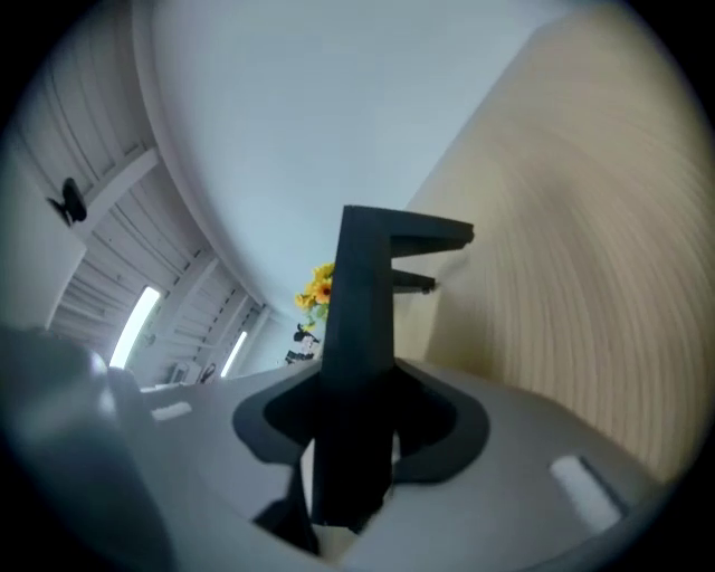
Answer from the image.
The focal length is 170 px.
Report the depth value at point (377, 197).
0.700 m
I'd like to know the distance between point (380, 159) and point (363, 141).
0.091 m
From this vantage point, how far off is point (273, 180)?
0.790 m
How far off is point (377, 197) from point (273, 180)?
0.593 m
